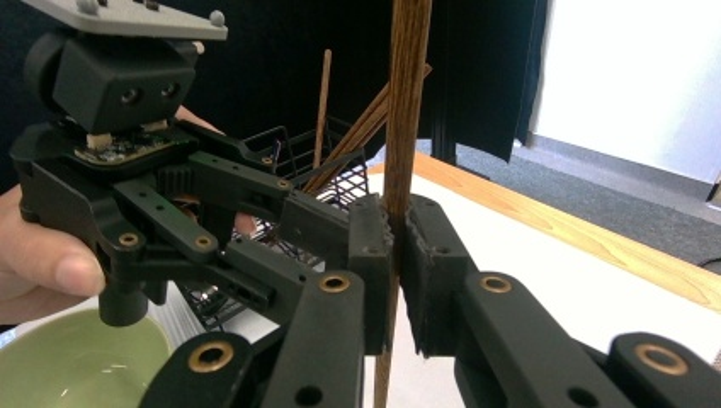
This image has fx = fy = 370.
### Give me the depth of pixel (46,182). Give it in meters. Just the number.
0.127

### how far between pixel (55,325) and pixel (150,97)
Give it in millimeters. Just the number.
218

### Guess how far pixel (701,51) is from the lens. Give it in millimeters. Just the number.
1240

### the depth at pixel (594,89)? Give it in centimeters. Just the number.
155.9

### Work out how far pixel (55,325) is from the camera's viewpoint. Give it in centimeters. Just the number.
26.2

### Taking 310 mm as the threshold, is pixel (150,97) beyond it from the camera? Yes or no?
No

